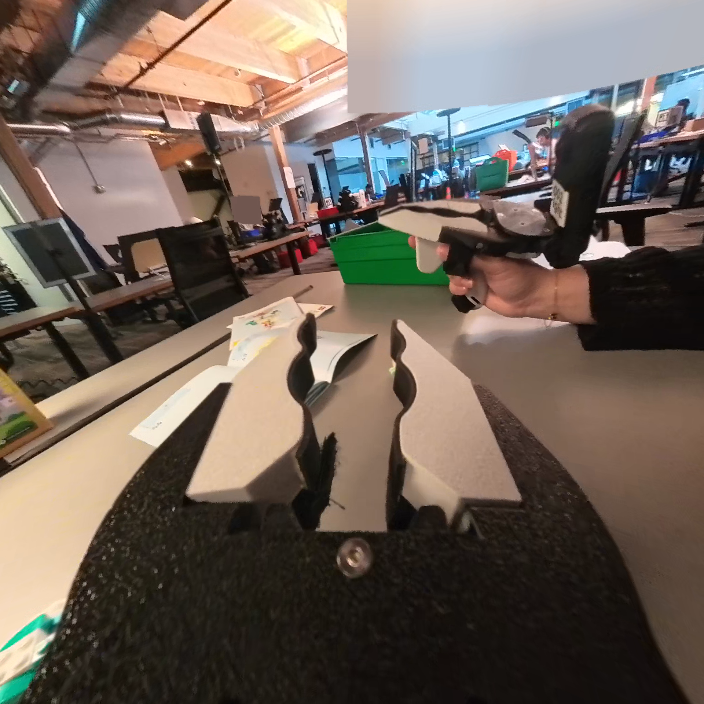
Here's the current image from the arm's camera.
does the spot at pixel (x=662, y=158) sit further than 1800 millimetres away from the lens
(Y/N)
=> Y
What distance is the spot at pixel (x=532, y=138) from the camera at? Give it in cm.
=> About 385.6 centimetres from the camera.
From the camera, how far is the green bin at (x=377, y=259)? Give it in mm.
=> The camera is 568 millimetres from the green bin at (x=377, y=259).
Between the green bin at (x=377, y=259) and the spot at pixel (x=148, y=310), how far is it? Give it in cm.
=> roughly 454.8 centimetres
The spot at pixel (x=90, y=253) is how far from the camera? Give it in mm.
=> Approximately 4017 millimetres.
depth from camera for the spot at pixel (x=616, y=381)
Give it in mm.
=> Estimated at 228 millimetres.
